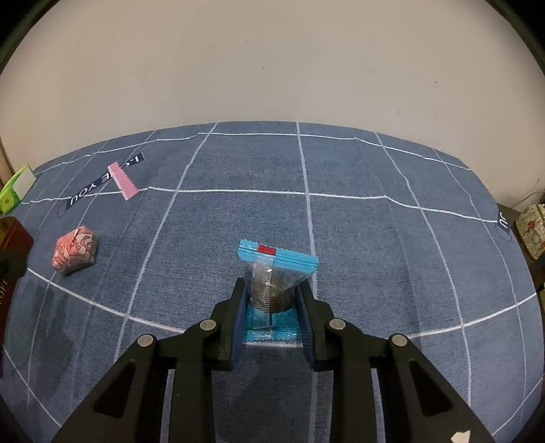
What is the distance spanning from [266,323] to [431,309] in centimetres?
11.9

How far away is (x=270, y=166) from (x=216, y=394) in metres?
0.203

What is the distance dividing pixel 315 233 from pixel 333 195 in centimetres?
5.1

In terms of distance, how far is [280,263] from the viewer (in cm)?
10.9

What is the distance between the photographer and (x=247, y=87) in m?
0.257

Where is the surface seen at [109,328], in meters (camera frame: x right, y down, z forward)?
(-0.114, 0.068, 0.103)

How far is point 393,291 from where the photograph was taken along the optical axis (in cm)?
12.4

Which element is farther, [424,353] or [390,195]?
[390,195]

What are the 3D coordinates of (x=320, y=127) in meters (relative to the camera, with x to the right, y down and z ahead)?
(0.074, -0.155, 0.281)

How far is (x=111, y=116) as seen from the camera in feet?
0.906

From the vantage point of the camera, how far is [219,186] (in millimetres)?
193

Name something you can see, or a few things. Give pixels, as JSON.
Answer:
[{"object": "blue-and-clear snack packet", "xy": [273, 273]}, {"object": "floral box", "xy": [531, 228]}]

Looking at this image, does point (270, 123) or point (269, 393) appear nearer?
point (269, 393)

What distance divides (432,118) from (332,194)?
0.903 ft

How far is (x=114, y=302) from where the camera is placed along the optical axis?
0.116 meters

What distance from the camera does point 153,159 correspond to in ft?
0.770

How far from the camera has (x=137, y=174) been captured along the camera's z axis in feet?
0.705
